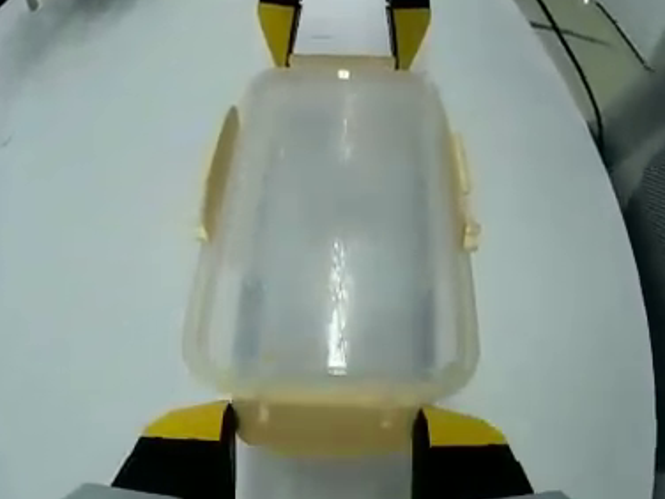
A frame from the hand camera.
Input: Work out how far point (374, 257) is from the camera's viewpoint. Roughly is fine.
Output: approx. 19 centimeters
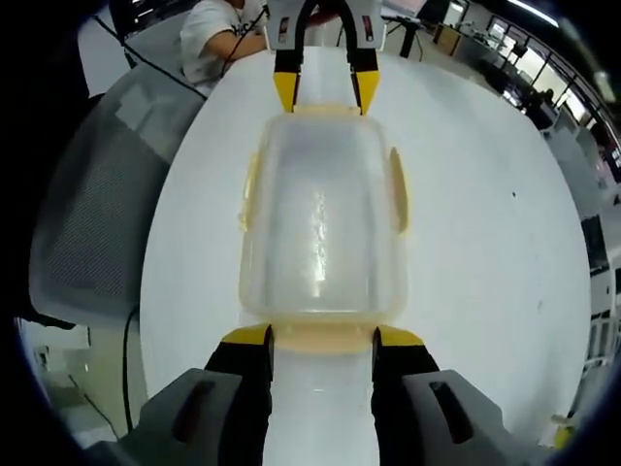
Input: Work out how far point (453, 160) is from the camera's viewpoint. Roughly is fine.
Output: approx. 26 centimeters
